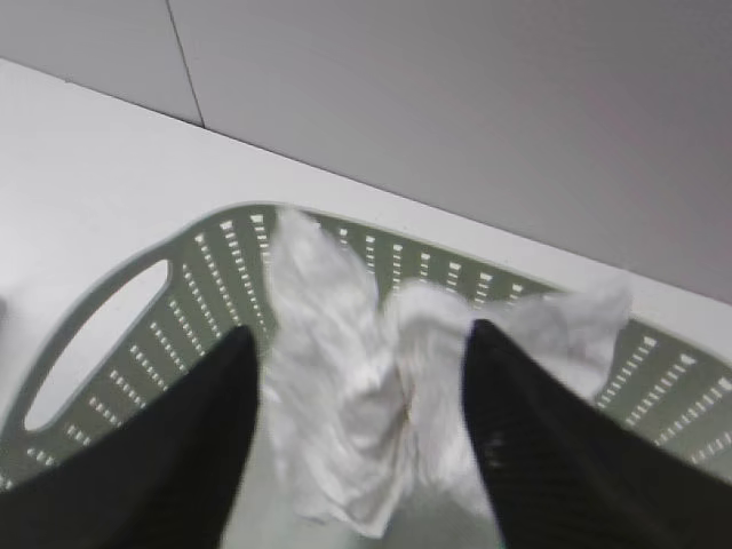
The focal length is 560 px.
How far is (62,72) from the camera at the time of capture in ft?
1.288

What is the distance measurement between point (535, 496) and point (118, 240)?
27.6 cm

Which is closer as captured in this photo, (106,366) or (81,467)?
(81,467)

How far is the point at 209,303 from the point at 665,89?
188 millimetres

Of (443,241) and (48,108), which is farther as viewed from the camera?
(48,108)

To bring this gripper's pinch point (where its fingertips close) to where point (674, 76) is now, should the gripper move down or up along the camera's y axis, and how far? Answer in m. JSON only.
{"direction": "up", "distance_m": 0.089}

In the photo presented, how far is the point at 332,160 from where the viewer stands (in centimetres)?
32.8

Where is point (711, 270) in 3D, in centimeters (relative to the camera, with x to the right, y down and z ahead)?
(16.0, 0.8, 26.3)

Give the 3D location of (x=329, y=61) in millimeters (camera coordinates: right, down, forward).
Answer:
(-19, -93, 272)

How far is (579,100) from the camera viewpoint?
0.228m

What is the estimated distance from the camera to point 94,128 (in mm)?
362

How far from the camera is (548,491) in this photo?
0.079m

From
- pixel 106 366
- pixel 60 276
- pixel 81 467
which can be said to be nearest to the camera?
pixel 81 467

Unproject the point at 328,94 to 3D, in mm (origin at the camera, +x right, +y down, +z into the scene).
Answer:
(-20, -82, 289)

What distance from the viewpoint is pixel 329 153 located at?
325 millimetres

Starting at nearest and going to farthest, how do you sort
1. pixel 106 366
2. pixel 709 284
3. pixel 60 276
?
pixel 106 366, pixel 709 284, pixel 60 276

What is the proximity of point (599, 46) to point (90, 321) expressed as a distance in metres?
0.253

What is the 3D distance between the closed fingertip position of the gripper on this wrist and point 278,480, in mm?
125

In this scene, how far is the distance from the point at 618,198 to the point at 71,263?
273 mm

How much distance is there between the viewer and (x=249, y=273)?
22.3 cm

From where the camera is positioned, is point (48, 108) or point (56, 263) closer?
point (56, 263)

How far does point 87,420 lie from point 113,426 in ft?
0.037

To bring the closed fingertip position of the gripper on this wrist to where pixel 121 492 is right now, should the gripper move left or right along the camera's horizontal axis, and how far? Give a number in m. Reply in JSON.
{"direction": "left", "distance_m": 0.027}

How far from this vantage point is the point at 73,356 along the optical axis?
0.261 meters

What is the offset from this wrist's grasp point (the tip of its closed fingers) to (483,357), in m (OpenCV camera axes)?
(0.023, -0.006, -0.014)

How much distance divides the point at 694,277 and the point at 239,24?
0.253 m

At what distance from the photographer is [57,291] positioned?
284 mm
